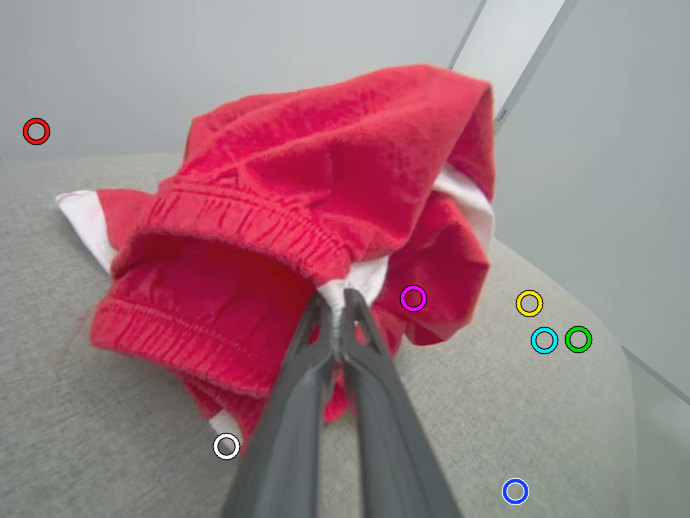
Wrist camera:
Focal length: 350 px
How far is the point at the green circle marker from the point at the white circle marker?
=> Around 39.4 centimeters, point to point.
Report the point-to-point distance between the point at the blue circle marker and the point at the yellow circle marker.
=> I'd say 24.7 centimeters.
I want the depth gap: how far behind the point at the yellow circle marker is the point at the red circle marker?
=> 8.2 centimeters more distance.
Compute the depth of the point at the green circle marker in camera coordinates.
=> 38.4 centimeters from the camera.
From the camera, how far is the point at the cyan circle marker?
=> 35.0 centimeters or so.
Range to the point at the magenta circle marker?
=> Depth: 15.1 centimeters.
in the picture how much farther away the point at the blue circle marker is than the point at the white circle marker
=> My estimate is 5.1 centimeters.
